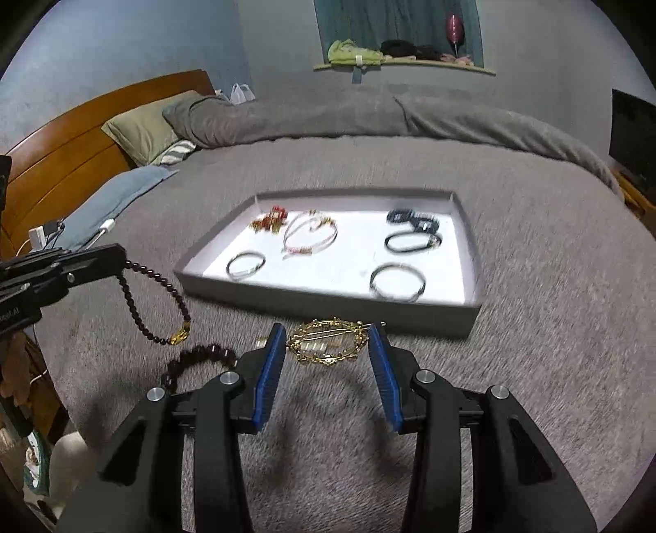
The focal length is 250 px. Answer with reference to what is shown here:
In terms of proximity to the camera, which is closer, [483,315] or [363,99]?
[483,315]

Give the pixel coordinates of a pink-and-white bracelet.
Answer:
(310, 234)

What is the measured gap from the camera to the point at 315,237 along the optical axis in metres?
0.30

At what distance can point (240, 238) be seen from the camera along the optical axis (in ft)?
1.10

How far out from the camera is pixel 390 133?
65.6 cm

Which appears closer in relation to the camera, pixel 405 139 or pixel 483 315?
pixel 483 315

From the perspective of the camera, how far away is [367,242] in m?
0.28

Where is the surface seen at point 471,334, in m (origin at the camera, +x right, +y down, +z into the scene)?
(0.110, 0.050, 0.163)

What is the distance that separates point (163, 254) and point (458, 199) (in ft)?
1.40

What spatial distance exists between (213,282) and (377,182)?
0.31 m

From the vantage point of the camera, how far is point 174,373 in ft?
0.56

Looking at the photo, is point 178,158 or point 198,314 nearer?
point 198,314

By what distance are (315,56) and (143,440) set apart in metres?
2.55

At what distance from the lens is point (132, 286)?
27.9 cm

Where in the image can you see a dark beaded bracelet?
(135, 304)

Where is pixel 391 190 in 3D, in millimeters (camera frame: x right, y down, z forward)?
(85, -100, 303)

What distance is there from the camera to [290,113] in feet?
2.57

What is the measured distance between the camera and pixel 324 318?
196mm

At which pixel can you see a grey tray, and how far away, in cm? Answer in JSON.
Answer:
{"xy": [472, 308], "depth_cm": 14.6}

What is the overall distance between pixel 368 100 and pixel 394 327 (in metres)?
0.82

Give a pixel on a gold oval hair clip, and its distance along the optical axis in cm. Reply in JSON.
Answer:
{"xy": [326, 340], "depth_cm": 12.5}
